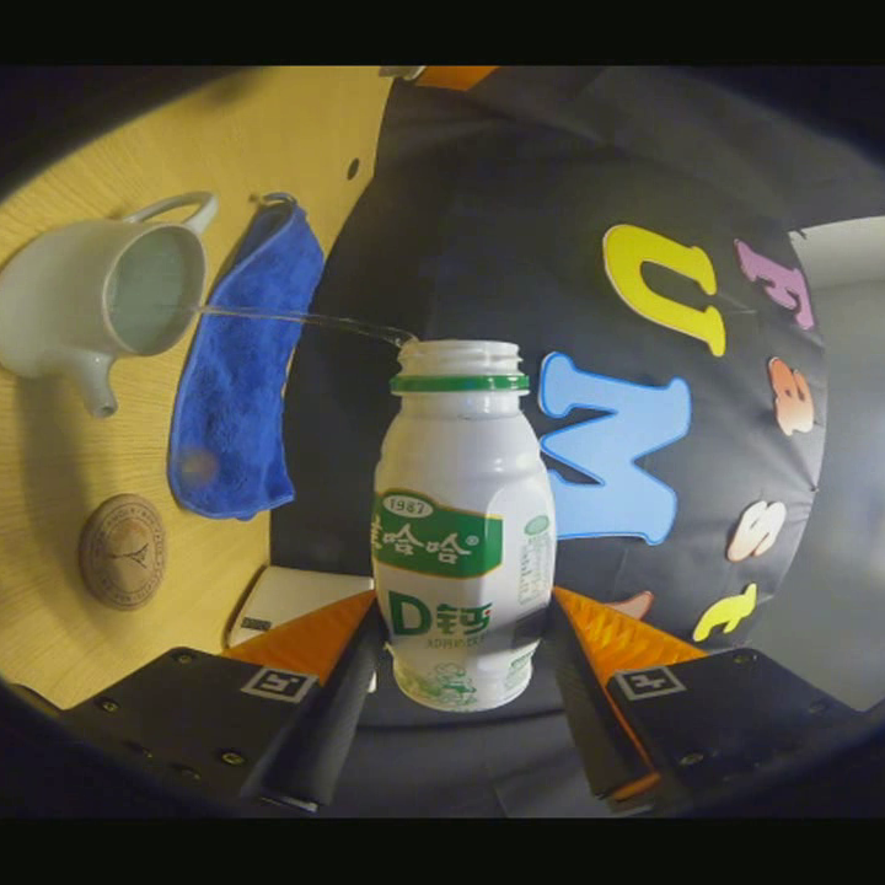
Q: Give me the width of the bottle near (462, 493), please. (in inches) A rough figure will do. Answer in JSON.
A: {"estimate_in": 2}
